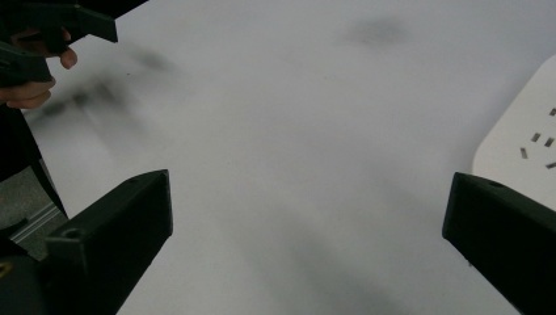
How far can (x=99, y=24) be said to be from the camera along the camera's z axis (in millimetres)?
301

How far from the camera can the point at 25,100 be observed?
0.995 ft

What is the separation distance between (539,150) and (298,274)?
159mm

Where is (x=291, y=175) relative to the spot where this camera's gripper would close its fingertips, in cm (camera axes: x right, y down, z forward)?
(0.2, 0.8, 11.5)

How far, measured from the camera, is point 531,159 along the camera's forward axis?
15.9 centimetres

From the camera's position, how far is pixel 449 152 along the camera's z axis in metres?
0.207

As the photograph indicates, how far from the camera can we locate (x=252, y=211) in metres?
0.216

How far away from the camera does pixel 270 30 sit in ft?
1.184

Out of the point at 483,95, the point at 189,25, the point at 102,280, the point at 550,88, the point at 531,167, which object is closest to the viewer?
the point at 102,280

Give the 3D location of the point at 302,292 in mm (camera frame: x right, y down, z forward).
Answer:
(15, 83, 175)

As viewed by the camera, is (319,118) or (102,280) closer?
(102,280)

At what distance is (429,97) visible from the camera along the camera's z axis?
0.241 metres

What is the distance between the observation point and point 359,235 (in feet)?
0.615

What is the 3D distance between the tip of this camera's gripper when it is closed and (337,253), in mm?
95

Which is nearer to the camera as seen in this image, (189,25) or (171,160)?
(171,160)

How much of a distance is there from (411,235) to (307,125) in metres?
0.122

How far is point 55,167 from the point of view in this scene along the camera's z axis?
29.9cm

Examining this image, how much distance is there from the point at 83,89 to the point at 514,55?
0.487m

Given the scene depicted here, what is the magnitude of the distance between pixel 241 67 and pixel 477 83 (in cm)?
23.2

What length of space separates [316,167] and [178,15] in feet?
1.242

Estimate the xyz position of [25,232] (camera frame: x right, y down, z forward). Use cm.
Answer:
(-100.0, 30.1, 112.4)

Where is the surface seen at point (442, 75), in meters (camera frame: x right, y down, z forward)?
(0.147, -0.073, 0.252)

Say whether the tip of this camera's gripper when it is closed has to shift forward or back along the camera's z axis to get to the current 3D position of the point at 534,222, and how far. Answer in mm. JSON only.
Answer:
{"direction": "back", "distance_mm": 50}

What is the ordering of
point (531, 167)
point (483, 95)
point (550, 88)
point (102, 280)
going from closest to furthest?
point (102, 280) < point (531, 167) < point (550, 88) < point (483, 95)

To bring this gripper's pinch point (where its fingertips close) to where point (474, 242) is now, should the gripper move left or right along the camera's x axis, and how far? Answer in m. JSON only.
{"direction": "right", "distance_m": 0.046}

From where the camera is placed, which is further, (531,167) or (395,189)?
(395,189)

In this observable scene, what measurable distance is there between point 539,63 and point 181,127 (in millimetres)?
324
